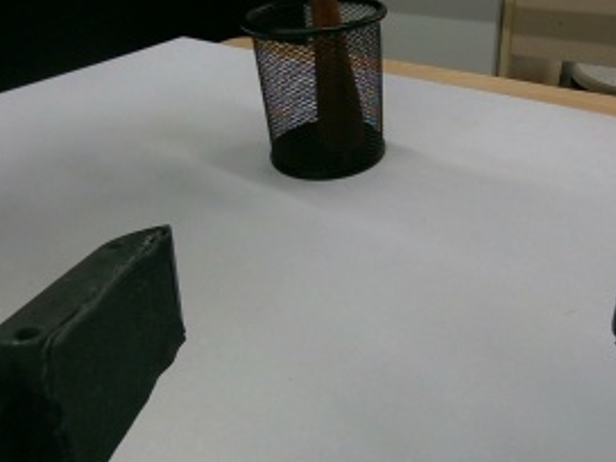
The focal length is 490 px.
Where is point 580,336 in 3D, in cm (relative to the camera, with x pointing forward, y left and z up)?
(19.7, -11.4, -4.4)

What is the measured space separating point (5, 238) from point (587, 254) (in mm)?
331

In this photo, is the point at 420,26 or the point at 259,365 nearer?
the point at 259,365

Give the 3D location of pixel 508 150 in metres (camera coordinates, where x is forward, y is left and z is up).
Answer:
(0.332, -0.141, 0.056)

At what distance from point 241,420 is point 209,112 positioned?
0.323m

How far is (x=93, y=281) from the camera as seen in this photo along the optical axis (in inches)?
2.95

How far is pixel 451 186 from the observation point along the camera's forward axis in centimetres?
30.1

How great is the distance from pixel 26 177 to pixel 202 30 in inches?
40.52

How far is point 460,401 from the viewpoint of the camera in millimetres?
181

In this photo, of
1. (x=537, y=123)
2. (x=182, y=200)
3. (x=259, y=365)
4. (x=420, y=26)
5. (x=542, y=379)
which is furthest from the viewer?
(x=420, y=26)

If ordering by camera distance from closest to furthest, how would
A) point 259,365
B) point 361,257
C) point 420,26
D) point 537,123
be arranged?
point 259,365 < point 361,257 < point 537,123 < point 420,26

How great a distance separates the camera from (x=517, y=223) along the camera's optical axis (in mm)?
263

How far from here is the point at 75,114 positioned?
1.578ft

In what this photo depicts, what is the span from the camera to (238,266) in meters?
0.265

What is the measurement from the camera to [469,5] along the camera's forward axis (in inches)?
54.72

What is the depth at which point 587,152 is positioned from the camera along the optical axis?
12.41 inches

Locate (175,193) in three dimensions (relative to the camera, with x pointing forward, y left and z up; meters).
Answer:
(0.336, 0.087, 0.025)

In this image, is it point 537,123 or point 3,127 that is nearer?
point 537,123

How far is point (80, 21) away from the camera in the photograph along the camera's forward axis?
1022mm

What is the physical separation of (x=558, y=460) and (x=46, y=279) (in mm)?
255

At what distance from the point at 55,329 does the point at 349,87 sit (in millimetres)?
257

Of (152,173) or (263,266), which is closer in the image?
(263,266)

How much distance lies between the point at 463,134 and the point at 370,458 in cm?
26.0
